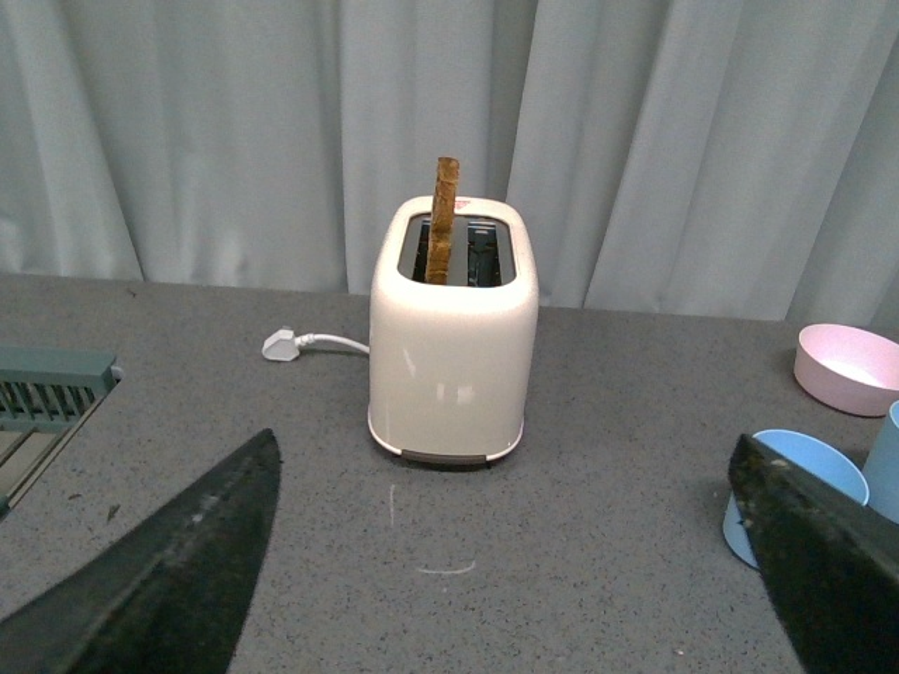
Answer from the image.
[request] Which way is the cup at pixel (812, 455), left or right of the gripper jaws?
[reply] right
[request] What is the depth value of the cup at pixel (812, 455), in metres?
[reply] 0.407
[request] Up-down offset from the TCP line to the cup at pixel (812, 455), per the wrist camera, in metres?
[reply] down: 0.207
